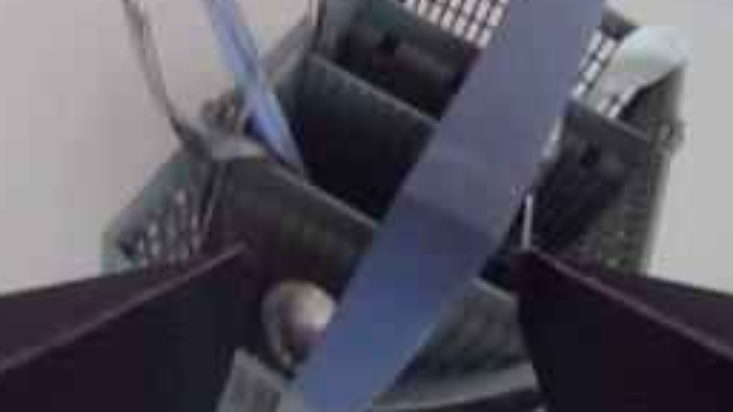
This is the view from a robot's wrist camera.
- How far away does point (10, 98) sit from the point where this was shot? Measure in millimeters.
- Point (10, 98) sits about 319mm away.
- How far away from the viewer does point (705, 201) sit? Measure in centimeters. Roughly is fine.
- It's 40cm away.
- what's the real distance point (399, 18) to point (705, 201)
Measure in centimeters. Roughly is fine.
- Around 26cm.
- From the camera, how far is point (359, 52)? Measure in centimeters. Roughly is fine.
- I'd estimate 30cm.
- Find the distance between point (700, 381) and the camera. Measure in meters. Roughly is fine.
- About 0.06m.
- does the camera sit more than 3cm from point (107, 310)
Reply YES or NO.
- YES
